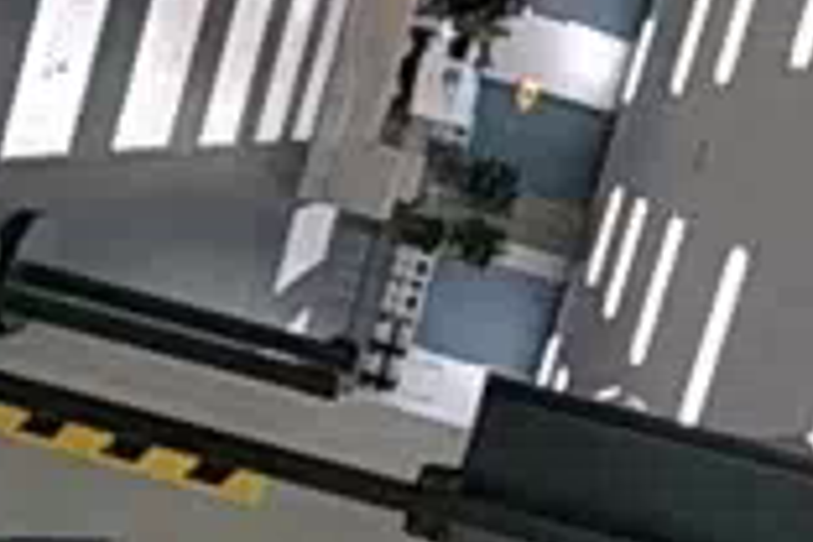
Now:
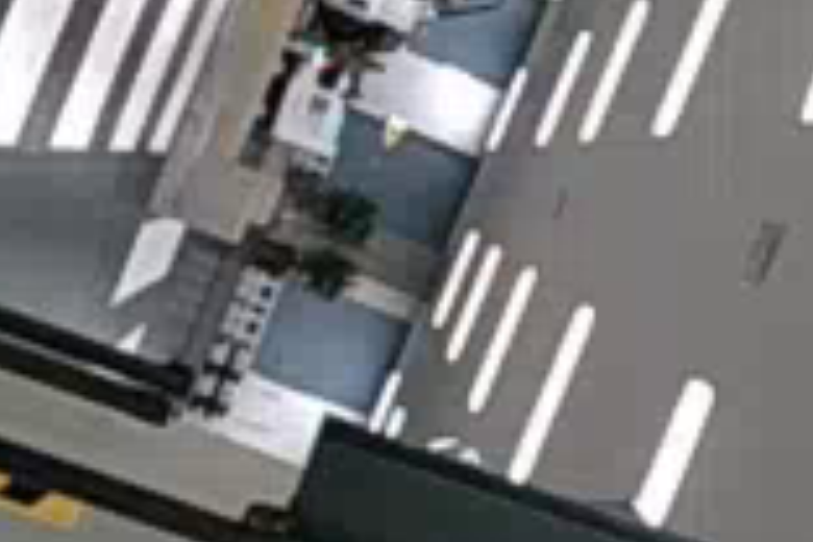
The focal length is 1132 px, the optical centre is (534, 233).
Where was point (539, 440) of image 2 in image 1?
[704, 385]
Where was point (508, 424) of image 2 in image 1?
[671, 373]
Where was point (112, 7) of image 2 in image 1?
[243, 2]
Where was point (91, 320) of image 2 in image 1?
[258, 307]
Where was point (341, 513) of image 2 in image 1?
[510, 468]
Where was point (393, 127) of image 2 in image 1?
[527, 91]
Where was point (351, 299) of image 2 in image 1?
[503, 266]
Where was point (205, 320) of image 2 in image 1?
[366, 299]
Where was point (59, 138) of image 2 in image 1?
[208, 134]
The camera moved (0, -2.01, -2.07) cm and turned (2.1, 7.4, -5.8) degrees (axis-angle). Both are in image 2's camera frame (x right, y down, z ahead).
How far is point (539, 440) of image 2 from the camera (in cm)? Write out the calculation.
In image 1: (704, 385)
Lens distortion: small
With the camera's turn undone = (704, 385) rotated by (-2.1, -7.4, 5.8) degrees = (539, 435)
Parallax in y = 435 - 440 = -5 px, too small to triangulate
Depth by eye ≈ 639.9 cm
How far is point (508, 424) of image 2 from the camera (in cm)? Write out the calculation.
In image 1: (671, 373)
Lens distortion: small
With the camera's turn undone = (671, 373) rotated by (-2.1, -7.4, 5.8) degrees = (508, 420)
Parallax in y = 420 - 424 = -4 px, too small to triangulate
Depth by eye ≈ 725.4 cm
